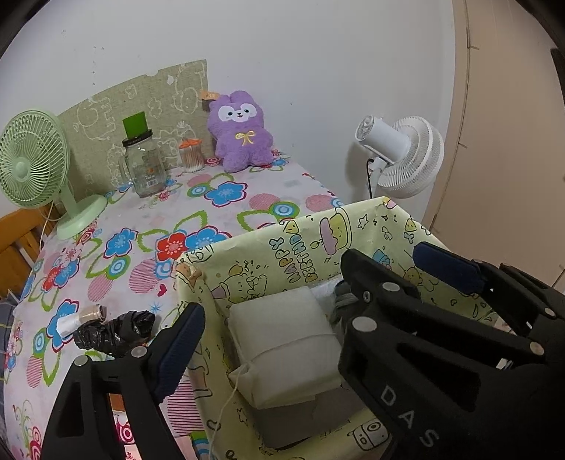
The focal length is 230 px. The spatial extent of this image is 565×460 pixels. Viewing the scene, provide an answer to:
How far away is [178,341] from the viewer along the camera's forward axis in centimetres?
7.4

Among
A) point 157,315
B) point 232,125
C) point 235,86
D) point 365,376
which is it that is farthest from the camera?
point 235,86

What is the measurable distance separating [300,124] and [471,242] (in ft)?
3.188

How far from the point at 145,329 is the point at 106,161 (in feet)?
1.744

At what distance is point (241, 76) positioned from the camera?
0.493 metres

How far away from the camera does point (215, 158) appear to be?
581 millimetres

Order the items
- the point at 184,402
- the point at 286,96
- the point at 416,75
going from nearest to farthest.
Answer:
the point at 184,402
the point at 286,96
the point at 416,75

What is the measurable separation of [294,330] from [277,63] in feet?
2.099

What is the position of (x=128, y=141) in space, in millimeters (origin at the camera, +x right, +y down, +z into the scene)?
(-314, -188, 361)

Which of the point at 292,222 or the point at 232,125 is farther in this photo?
the point at 232,125

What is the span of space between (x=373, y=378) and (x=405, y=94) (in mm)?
982

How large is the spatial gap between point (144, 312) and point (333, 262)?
20.0 cm

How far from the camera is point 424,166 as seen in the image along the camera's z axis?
0.519 metres

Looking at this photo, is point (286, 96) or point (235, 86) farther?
point (286, 96)

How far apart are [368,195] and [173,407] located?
97.1 centimetres

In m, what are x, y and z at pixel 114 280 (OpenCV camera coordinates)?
(-0.245, 0.068, 0.258)

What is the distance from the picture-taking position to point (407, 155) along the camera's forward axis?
578mm

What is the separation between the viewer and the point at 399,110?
72.6 cm

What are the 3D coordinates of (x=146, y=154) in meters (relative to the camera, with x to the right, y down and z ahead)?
(-0.284, -0.163, 0.397)

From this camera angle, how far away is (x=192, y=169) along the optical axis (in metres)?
0.518

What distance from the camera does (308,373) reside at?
0.119 metres

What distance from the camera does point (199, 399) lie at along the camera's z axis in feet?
0.252

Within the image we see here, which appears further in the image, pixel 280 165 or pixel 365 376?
pixel 280 165
